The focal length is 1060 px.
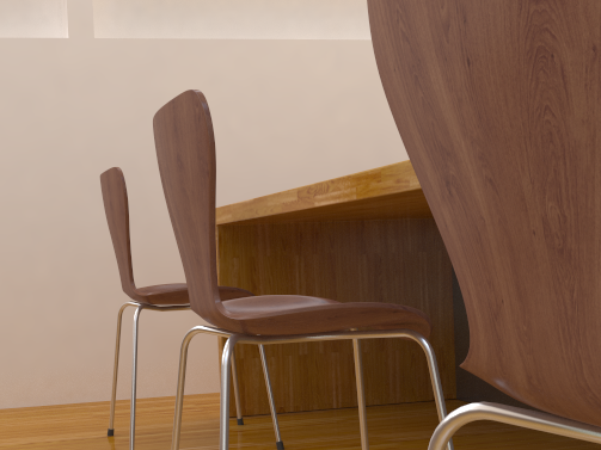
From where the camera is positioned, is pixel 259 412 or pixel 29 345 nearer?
pixel 259 412

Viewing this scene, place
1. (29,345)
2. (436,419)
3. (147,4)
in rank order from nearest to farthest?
(436,419), (29,345), (147,4)

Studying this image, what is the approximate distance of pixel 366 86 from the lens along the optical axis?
3.81 meters

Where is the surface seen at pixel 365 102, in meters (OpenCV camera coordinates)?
(0.23, -0.43, 3.80)

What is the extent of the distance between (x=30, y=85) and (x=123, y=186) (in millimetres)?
1196

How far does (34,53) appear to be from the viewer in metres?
3.47

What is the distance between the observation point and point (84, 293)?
11.4ft

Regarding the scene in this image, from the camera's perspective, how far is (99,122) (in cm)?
353

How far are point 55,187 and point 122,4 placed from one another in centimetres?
75

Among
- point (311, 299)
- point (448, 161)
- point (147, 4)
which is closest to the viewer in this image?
point (448, 161)

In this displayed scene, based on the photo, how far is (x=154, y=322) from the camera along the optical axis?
355 cm

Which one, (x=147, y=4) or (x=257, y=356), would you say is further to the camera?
(x=147, y=4)

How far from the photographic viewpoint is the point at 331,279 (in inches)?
123

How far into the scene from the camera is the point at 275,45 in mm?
3714

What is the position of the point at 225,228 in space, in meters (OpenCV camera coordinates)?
(-0.22, 0.01, 3.04)

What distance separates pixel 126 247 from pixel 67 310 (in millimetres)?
1057

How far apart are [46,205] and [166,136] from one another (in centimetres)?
206

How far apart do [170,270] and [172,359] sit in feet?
1.00

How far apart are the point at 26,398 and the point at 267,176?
1.11m

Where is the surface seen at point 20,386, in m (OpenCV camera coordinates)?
(-0.92, 0.53, 3.42)

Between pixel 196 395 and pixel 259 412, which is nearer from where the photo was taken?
pixel 259 412

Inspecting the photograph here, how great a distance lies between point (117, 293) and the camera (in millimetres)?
3522

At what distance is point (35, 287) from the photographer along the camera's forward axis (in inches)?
136
